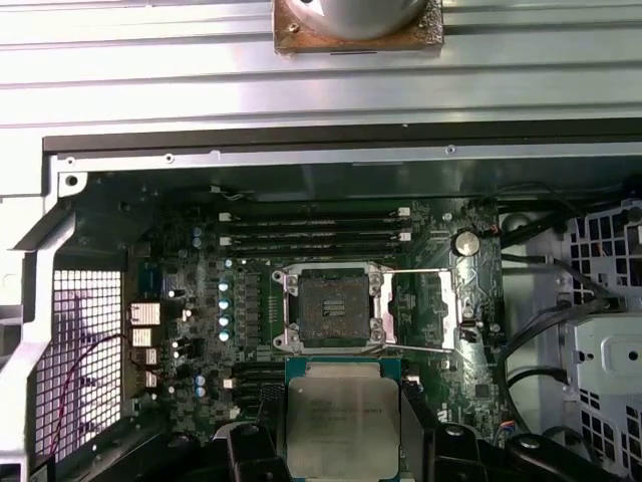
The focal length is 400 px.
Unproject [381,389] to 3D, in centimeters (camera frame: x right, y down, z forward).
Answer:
(2.4, 5.6, 15.5)

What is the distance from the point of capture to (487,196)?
13.09 inches

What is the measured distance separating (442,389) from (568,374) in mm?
100

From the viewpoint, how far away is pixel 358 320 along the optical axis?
331 mm

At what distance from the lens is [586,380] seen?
24.9cm

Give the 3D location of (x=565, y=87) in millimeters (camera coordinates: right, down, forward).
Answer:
(224, -143, 358)

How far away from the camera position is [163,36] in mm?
370

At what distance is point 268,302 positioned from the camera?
33.6 cm

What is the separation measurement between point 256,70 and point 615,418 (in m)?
0.410

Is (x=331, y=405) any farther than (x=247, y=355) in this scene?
No

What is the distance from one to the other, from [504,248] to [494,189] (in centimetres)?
6.2

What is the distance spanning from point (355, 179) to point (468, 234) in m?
0.122

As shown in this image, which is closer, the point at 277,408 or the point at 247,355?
the point at 277,408

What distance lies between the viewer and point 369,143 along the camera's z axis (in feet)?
0.631

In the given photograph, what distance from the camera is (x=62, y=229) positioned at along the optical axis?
211 millimetres

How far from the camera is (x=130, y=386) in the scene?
1.010ft

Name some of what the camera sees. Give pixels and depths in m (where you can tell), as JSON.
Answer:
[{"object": "cpu cover", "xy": [426, 306], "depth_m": 0.334}, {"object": "thin wire lever", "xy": [421, 349]}]

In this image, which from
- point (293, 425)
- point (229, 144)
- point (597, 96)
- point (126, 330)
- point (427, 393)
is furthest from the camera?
point (597, 96)
